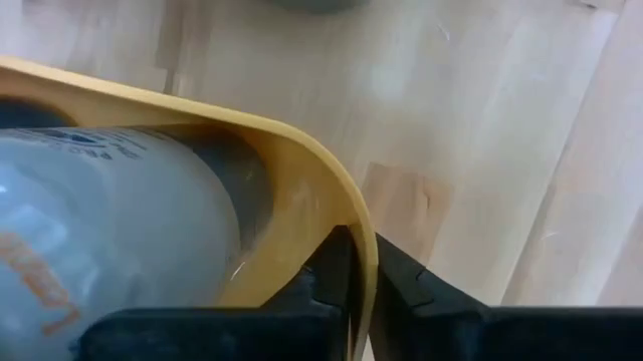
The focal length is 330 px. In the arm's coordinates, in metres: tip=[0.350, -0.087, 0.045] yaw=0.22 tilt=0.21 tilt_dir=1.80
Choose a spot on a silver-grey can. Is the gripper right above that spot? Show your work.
Silver-grey can: at (101, 241)
Going straight down, the gripper lands at: (345, 208)
Offset right in the image ≈ -0.052 m
Offset up in the image ≈ 0.015 m, after correcting for the viewing angle (in raw pixels, the point is below the landing spot)
Image right, in the arm's axes = (cos(yaw), sin(yaw)) = (cos(0.22), sin(0.22)) = (0.976, 0.218)
Image up, in the arm's axes = (-sin(yaw), cos(yaw)) = (-0.218, 0.976)
Move = offset right × image right + offset up × image up = -0.052 × (0.976, 0.218) + 0.015 × (-0.218, 0.976) = (-0.054, 0.003) m
New position = tip + move = (0.350, -0.087) + (-0.054, 0.003) = (0.296, -0.084) m
Distance to move = √((-0.054)² + 0.003²) = 0.054 m
Lined up (within 0.02 m)? 0.054 ≥ 0.02, so no
